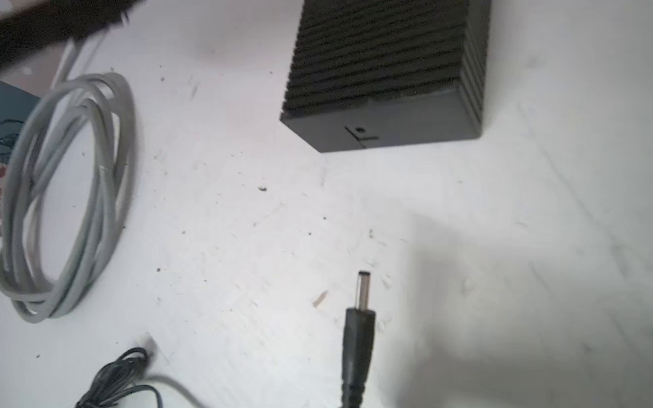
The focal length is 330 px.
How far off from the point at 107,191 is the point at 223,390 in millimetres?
150

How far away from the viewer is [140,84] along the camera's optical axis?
27.3cm

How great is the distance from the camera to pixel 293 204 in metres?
0.151

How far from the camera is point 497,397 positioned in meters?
0.087

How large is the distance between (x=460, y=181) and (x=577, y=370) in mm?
60

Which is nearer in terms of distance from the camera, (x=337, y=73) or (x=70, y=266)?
(x=337, y=73)

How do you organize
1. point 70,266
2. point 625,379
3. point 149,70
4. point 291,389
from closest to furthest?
point 625,379 < point 291,389 < point 70,266 < point 149,70

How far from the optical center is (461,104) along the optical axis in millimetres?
94

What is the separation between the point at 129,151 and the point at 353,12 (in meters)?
0.206

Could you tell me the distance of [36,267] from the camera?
0.310 meters

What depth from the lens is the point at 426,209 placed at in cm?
11.4

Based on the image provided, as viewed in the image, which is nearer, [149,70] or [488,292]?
[488,292]

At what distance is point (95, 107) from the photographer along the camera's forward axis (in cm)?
25.9

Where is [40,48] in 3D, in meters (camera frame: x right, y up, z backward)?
(-0.084, 0.042, -0.111)

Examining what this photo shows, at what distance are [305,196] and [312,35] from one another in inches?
2.28

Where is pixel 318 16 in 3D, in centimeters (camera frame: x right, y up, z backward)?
(-0.2, 6.4, -13.1)

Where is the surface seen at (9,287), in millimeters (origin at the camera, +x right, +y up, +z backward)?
(-249, -64, -281)

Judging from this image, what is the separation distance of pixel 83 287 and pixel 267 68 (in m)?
0.186

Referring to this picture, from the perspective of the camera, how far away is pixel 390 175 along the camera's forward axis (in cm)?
12.6

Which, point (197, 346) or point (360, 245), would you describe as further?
point (197, 346)

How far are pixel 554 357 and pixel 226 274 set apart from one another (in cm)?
13.8

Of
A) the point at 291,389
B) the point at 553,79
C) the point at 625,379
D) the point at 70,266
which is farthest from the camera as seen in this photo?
the point at 70,266

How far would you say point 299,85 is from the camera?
4.98 inches
